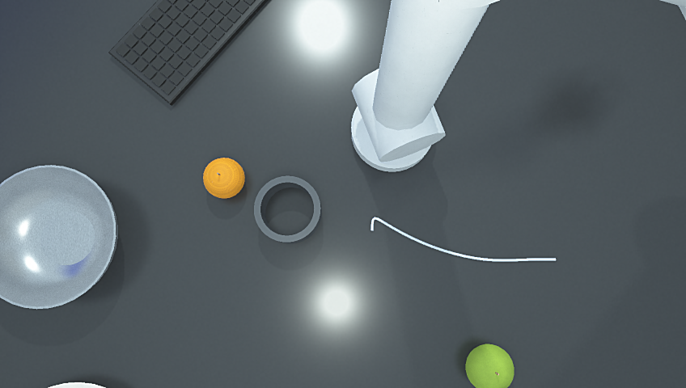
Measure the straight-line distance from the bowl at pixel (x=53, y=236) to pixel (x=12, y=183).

9.5cm

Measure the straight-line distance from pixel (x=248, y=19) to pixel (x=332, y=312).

47.3cm

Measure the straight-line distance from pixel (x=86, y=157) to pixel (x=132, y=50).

17.9cm

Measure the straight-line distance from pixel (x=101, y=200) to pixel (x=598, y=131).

75.5cm

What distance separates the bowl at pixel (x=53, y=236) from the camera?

75.6cm

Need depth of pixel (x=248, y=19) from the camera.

80.2cm

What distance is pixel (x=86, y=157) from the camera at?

77.7cm

